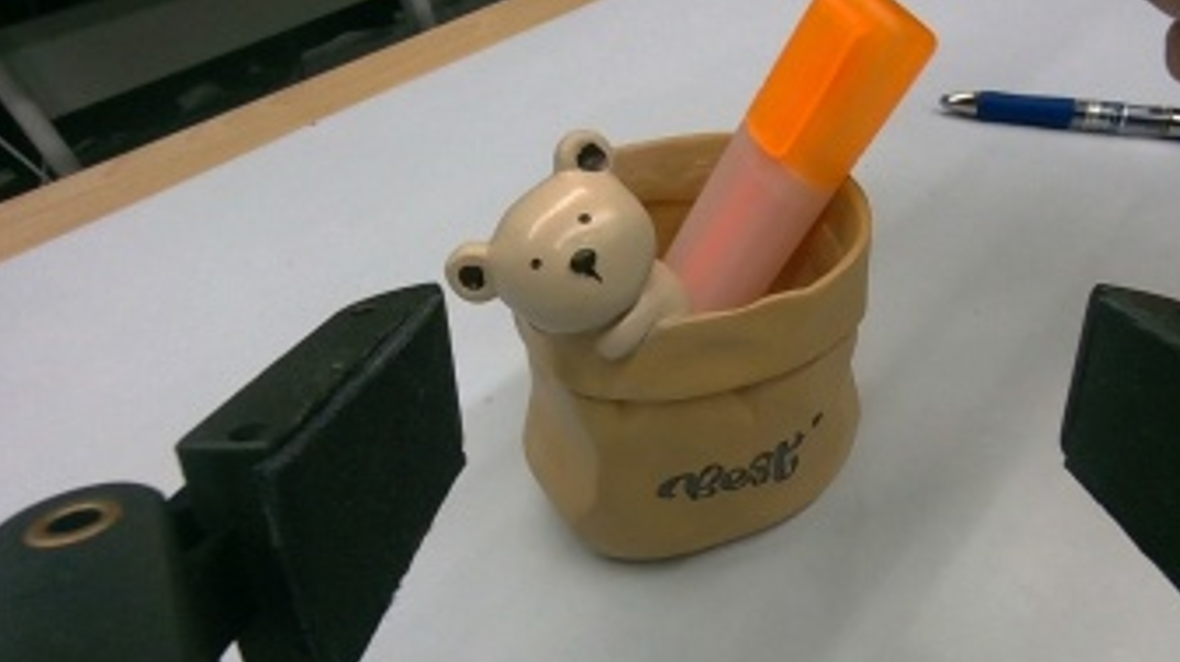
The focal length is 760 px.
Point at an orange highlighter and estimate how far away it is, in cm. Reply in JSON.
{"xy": [859, 47], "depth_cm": 14.2}
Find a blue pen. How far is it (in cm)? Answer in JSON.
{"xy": [1066, 113], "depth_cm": 31.7}
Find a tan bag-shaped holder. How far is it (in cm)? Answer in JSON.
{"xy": [688, 439], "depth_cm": 15.7}
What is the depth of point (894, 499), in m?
0.20
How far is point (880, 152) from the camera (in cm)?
31.9
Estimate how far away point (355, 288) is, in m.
0.28
